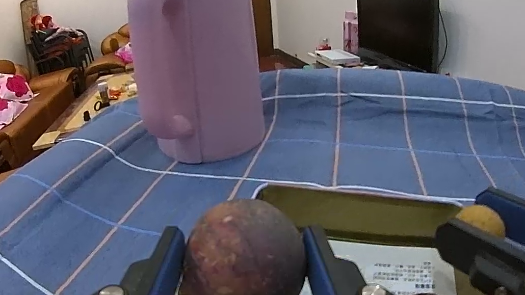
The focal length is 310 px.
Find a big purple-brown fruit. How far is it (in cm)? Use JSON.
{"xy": [244, 260], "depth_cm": 9.5}
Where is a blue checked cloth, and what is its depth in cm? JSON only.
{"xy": [63, 228], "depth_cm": 24.2}
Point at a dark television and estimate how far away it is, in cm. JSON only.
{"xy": [397, 23], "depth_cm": 155.8}
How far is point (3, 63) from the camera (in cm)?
247.8
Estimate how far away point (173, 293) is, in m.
0.094
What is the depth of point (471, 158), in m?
0.298
